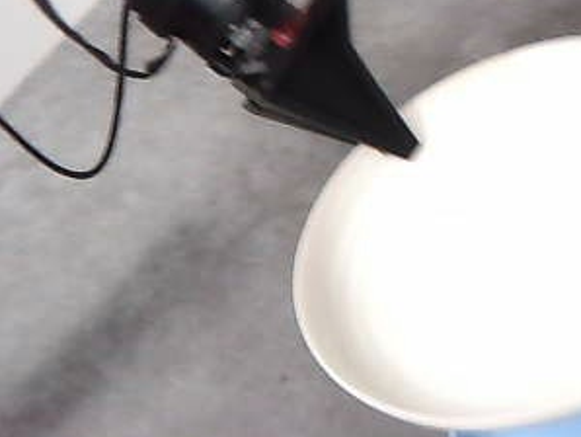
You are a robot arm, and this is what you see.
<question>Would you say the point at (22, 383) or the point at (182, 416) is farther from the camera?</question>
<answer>point at (22, 383)</answer>
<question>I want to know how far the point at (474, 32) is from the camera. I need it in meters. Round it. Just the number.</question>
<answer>0.64</answer>
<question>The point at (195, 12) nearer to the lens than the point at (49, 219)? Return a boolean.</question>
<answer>True</answer>
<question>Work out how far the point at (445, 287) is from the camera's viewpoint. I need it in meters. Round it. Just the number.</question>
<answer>0.37</answer>
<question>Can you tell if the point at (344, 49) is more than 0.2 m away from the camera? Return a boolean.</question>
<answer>True</answer>
